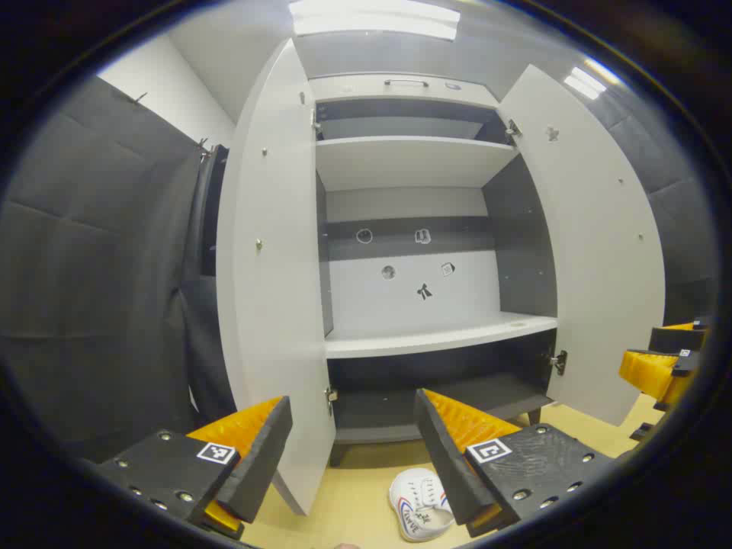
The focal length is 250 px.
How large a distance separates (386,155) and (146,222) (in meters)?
0.88

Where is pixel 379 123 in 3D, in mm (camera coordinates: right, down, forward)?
(52, -557, 650)

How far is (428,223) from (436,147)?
263 mm

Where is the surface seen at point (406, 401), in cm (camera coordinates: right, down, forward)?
(9.9, 33.2, 49.0)

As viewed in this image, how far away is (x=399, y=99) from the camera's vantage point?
0.53 m

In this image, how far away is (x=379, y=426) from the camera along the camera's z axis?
384mm

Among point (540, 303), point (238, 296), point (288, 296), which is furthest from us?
point (540, 303)

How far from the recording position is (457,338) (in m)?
0.39

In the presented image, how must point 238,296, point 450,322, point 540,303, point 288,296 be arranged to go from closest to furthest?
point 238,296 < point 288,296 < point 540,303 < point 450,322

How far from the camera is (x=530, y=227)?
0.50 metres

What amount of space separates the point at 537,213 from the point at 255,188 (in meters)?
0.58

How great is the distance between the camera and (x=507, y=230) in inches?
24.04

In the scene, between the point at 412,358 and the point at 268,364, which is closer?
the point at 268,364

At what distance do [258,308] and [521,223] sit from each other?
25.15 inches

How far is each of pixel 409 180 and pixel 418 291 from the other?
38.4 cm

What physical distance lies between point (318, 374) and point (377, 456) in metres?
0.30

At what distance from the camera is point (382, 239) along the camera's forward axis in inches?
27.18

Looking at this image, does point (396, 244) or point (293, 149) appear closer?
point (293, 149)

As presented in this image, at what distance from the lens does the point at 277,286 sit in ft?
0.81

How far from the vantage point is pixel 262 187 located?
0.725 feet

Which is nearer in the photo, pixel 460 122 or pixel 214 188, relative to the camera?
pixel 214 188

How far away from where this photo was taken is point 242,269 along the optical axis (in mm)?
180

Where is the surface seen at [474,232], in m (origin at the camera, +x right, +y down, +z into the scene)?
(0.344, -0.149, 0.707)
